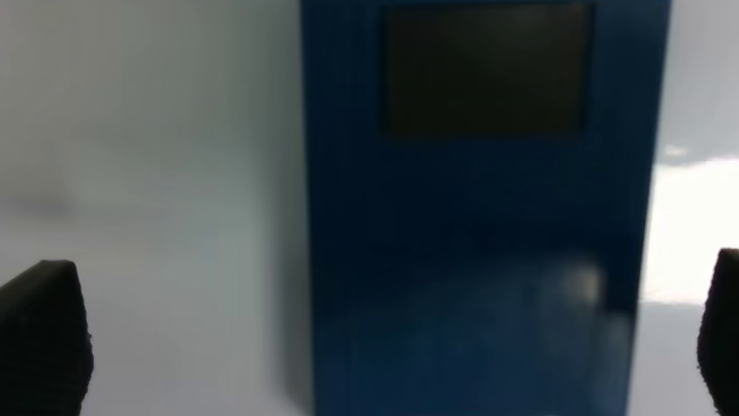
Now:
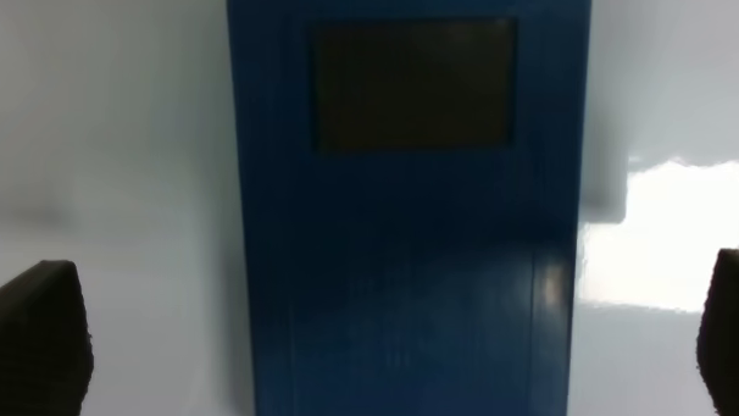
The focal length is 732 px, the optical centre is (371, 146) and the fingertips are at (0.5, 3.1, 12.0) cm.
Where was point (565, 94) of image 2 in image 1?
[645, 79]
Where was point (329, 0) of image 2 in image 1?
out of view
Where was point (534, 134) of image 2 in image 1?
[612, 120]
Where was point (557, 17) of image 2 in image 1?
[638, 1]
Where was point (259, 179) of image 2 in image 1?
[327, 165]
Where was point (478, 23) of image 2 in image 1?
[553, 8]
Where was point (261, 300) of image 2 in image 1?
[327, 286]
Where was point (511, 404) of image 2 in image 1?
[572, 398]
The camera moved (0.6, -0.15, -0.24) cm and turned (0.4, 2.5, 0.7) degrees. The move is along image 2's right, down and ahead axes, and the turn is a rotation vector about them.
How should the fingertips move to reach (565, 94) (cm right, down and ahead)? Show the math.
Same point in image 1: (645, 79)
Lens distortion: small
With the camera's turn undone = (645, 79) rotated by (-0.4, -2.5, -0.7) degrees = (608, 82)
Disparity in x = 608 - 565 = 43 px
Pixels from centre = 608 - 371 = 237 px
Depth = (focal length × move right - pixels from centre × move ahead) / disparity = (732 × 0.6 - 237 × (-0.24)) / 43 = (439.2 - (-56.88)) / 43 = 496.08 / 43 = 11.5 cm
Right of the camera = (x - centre x) × depth / focal length = (565 - 371) × 11.5 / 732 = 3.0 cm
Down from the camera = (y - centre y) × depth / focal length = (94 - 146) × 11.5 / 732 = -0.8 cm
From the fingertips = (right, down, depth) - fingertips = (3.0, -0.8, 11.5) - (0.5, 3.1, 12.0) = (2.5, -3.9, -0.5) cm
Between the fingers? no
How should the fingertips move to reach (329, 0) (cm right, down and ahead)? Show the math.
Same point in image 1: out of view, so can't triangulate
Depth ≈ 10.4 cm
Right of the camera = (x - centre x) × depth / focal length = (329 - 371) × 10.4 / 732 = -0.6 cm
Down from the camera = (y - centre y) × depth / focal length = (0 - 146) × 10.4 / 732 = -2.1 cm
From the fingertips = (right, down, depth) - fingertips = (-0.6, -2.1, 10.4) - (0.5, 3.1, 12.0) = (-1.1, -5.2, -1.6) cm
Between the fingers? no
